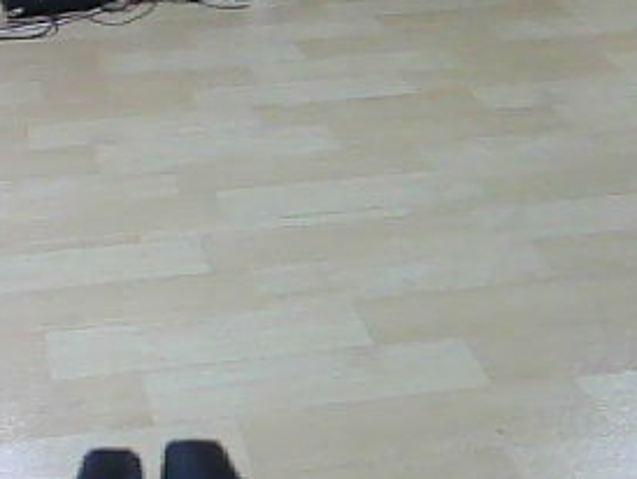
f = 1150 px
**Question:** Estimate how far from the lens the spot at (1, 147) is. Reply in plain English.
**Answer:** I'd estimate 2.26 m.

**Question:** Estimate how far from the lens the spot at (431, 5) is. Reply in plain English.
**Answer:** I'd estimate 3.05 m.

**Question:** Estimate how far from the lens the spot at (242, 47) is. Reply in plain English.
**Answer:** I'd estimate 2.78 m.

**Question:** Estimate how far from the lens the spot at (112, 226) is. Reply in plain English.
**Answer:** I'd estimate 1.99 m.

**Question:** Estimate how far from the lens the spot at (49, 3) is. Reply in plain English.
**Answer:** I'd estimate 2.94 m.

